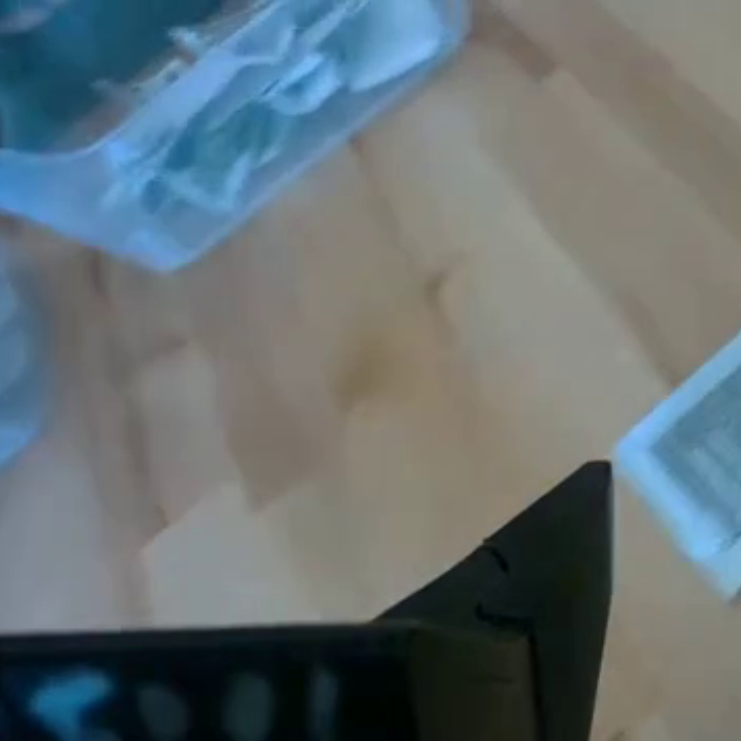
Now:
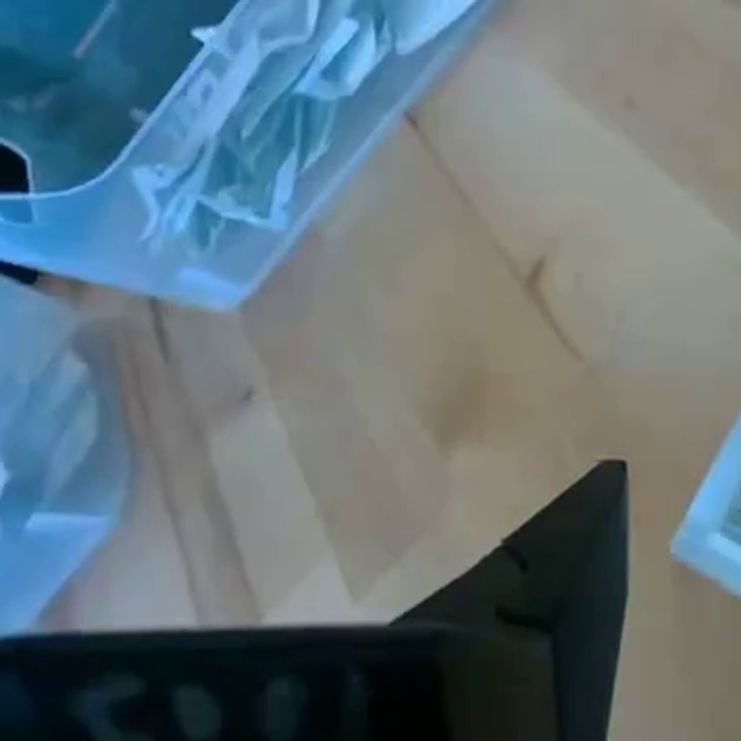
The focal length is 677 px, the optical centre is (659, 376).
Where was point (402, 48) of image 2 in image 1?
[355, 86]
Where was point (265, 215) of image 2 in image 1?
[218, 197]
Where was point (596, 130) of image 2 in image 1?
[499, 182]
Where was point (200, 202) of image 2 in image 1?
[158, 176]
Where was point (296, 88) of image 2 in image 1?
[262, 99]
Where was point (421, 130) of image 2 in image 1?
[363, 152]
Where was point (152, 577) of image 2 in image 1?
[64, 488]
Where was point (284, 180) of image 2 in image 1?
[239, 171]
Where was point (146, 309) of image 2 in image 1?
[83, 256]
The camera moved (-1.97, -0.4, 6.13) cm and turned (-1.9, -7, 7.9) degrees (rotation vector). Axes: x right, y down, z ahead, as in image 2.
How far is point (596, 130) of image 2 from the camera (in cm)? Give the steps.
Same point in image 1: (499, 182)
Lens distortion: small
Without the rotation = (499, 182) rotated by (1.9, 7, -7.9) degrees = (557, 180)
Parallax in y = 180 - 130 = 50 px
Pixels from centre = 180 - 376 = -196 px
Depth = (focal length * move down - pixels from centre * move ahead) / parallax = (677 * (-0.4) - (-196) * 6.13) / 50 = (-270.8 - (-1201.48)) / 50 = 930.68 / 50 = 18.6 cm
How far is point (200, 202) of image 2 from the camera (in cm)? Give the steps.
Same point in image 1: (158, 176)
Lens distortion: too large to triangulate
Depth ≈ 22.1 cm
